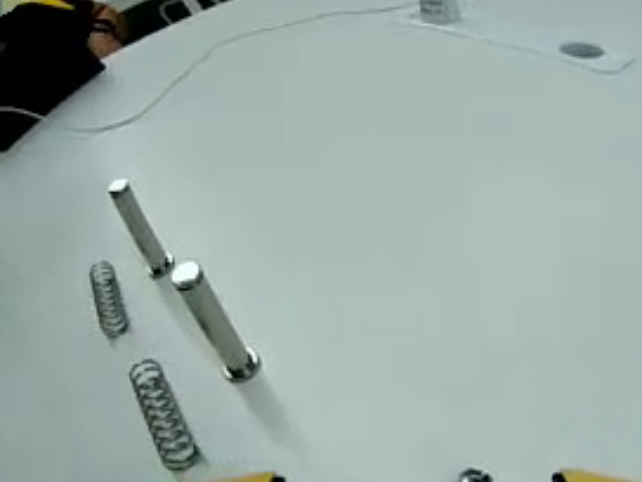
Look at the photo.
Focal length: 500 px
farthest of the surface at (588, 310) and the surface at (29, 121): The surface at (29, 121)
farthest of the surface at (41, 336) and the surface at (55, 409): The surface at (41, 336)
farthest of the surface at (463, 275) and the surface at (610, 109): The surface at (610, 109)
